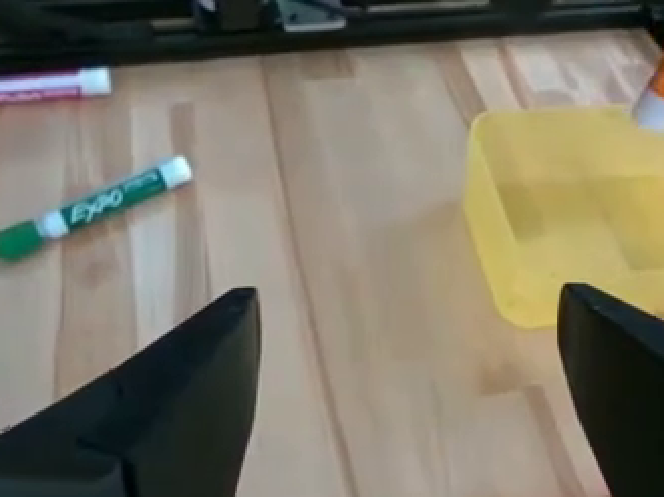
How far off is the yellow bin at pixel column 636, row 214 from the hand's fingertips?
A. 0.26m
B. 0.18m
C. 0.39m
C
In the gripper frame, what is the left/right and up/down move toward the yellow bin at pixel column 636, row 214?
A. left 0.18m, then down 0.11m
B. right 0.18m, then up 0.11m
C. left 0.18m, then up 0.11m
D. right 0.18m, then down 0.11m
D
